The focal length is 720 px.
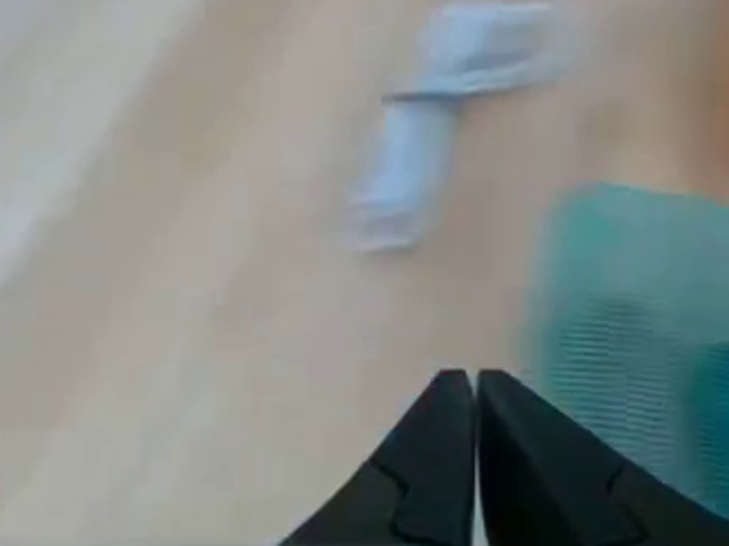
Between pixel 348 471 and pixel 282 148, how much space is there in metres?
0.135

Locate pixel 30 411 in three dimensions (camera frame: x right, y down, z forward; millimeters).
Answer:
(-114, 47, 252)

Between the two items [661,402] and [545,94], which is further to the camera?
[545,94]

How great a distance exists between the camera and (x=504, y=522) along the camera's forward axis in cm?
8.4

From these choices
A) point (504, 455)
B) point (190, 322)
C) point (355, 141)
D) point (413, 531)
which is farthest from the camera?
point (355, 141)

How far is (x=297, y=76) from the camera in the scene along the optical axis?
0.318m

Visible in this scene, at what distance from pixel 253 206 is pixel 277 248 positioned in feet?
0.072

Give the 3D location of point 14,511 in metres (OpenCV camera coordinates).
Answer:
(-0.112, 0.076, 0.236)

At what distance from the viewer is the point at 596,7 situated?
333mm

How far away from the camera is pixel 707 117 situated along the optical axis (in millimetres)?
302

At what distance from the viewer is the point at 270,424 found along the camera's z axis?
0.810 feet

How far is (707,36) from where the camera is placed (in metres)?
0.323

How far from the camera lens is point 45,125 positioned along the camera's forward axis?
0.309 meters

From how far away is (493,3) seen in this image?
0.336 metres

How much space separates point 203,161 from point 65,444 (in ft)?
0.395

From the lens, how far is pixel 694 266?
0.808ft

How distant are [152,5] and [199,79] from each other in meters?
0.053

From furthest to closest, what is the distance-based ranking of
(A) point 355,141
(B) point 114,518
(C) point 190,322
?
(A) point 355,141
(C) point 190,322
(B) point 114,518

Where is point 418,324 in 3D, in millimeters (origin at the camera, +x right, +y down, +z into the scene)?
(20, 19, 262)

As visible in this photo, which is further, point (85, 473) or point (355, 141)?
point (355, 141)

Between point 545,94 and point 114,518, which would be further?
point 545,94

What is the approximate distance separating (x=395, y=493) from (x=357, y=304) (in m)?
0.200

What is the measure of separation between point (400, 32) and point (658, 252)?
0.158 metres
